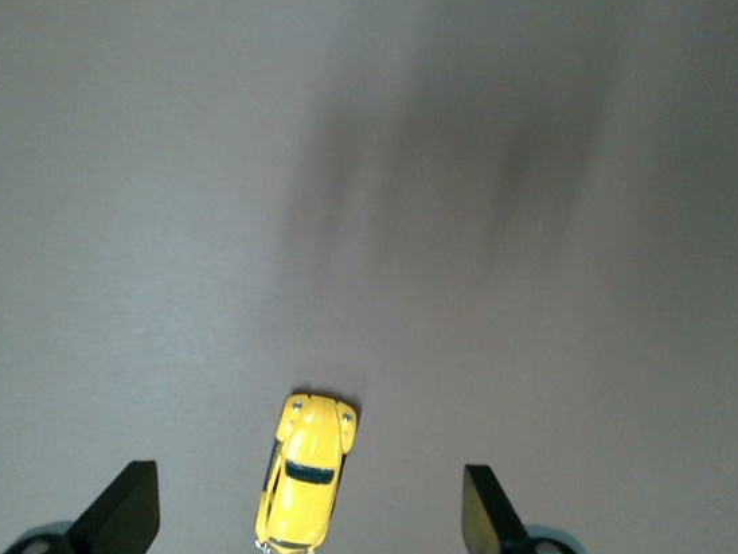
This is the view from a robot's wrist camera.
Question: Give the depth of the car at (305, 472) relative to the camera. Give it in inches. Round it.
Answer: About 12 inches from the camera.

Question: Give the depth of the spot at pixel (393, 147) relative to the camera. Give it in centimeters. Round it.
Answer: Around 31 centimeters.

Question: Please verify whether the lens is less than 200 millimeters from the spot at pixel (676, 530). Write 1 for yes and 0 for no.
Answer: 0

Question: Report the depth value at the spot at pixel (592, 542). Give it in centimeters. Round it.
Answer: Approximately 36 centimeters.

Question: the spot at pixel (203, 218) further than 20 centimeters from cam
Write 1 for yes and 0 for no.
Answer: 1

